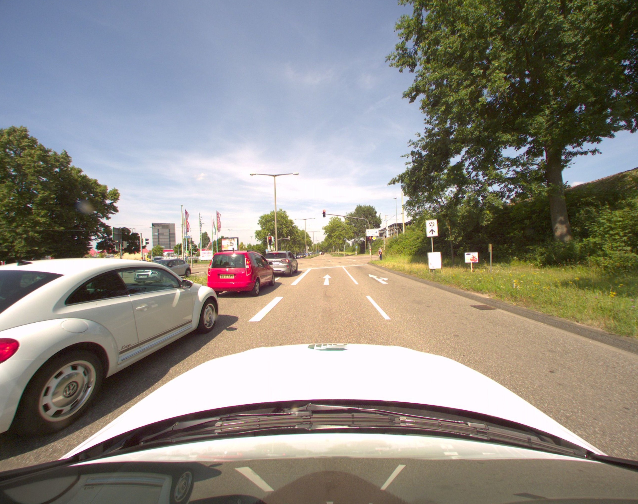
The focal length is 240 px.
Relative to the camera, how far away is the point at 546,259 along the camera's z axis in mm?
12311

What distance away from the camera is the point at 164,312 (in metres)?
3.52

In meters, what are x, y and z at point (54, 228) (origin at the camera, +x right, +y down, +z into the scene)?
(-40.87, -3.53, 38.50)

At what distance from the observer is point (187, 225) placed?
54005 mm

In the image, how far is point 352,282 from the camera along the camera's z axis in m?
12.0

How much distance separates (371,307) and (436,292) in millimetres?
3318

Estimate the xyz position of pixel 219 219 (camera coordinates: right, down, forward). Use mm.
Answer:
(-23457, -7528, 57976)

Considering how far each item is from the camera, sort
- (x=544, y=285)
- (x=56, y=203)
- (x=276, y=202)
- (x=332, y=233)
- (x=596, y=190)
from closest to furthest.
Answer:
1. (x=544, y=285)
2. (x=596, y=190)
3. (x=276, y=202)
4. (x=56, y=203)
5. (x=332, y=233)

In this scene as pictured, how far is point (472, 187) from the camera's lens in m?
12.2

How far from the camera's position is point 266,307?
6.82 m

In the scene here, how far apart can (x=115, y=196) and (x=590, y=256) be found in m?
66.0

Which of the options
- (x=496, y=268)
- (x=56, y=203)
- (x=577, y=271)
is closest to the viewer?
(x=577, y=271)

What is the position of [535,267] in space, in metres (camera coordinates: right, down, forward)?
(11.47, 0.82, 12.58)

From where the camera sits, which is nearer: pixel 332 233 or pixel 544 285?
pixel 544 285

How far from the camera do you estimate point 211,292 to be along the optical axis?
4.88 m

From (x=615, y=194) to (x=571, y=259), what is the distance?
697cm

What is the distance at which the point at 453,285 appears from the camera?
8.99 metres

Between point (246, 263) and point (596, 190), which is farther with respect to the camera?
point (596, 190)

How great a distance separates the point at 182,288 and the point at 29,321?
2020 millimetres

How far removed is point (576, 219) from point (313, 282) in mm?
16047

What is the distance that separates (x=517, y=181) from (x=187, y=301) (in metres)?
15.0

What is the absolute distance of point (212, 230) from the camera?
62.5 metres
